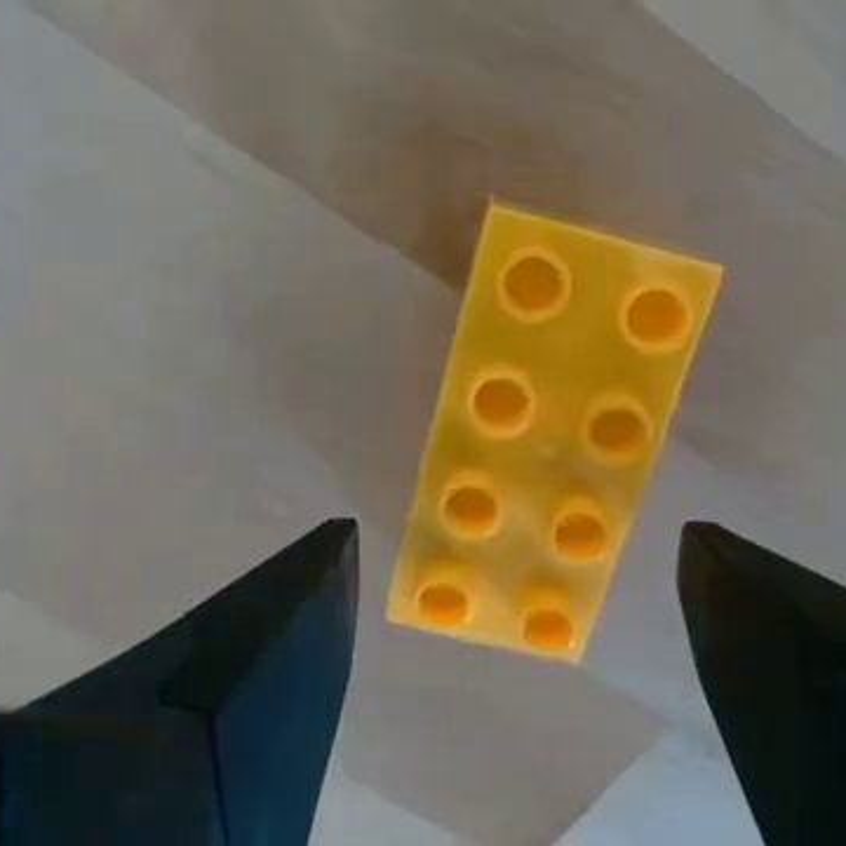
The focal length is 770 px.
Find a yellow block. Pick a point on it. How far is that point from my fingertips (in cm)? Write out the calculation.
Where the fingertips would meet: at (528, 547), depth ≈ 10.9 cm
Yellow block: at (588, 304), depth ≈ 10.5 cm
Ahead = object depth - fingertip depth = 10.5 - 10.9 = -0.4 cm
Right of the fingertips ≈ 0.8 cm
Down from the fingertips ≈ -3.4 cm
Straight-line distance = √(ahead² + right² + down²) = √((-0.4)² + 0.8² + (-3.4)²) = 3.5 cm
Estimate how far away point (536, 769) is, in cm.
15.4
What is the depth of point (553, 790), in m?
0.155
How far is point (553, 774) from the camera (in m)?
0.154
